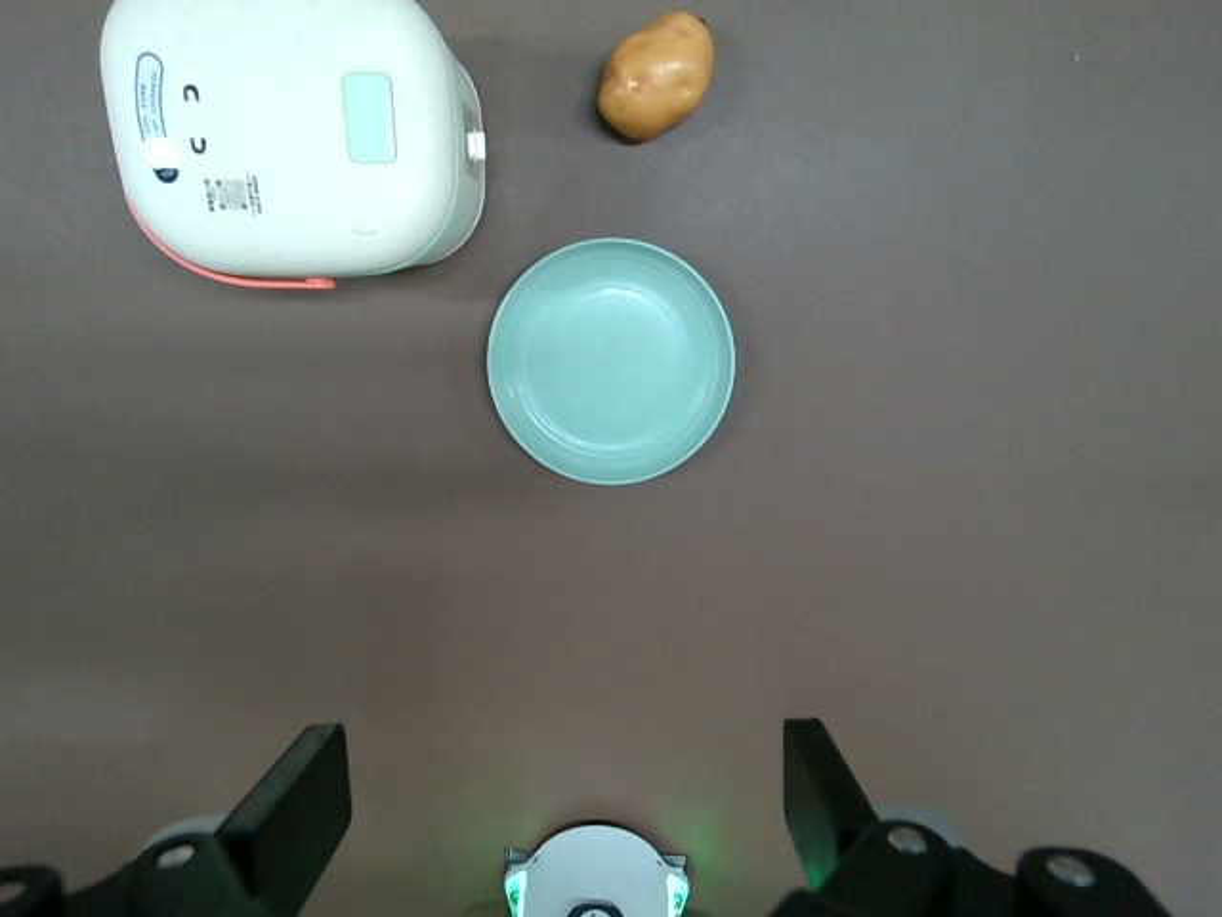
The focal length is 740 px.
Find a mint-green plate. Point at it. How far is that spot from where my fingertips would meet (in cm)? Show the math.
Where the fingertips would meet: pixel (573, 713), depth ≈ 15.5 cm
Mint-green plate: pixel (613, 342), depth ≈ 59.8 cm
Forward = object depth - fingertip depth = 59.8 - 15.5 = 44.3 cm
Right of the fingertips ≈ 0.5 cm
Down from the fingertips ≈ -14.8 cm
Straight-line distance = sqrt(forward^2 + right^2 + down^2) = sqrt(44.3^2 + 0.5^2 + (-14.8)^2) = 46.7 cm
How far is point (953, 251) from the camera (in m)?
0.58
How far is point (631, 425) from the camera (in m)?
0.61
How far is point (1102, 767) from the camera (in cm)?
71.7
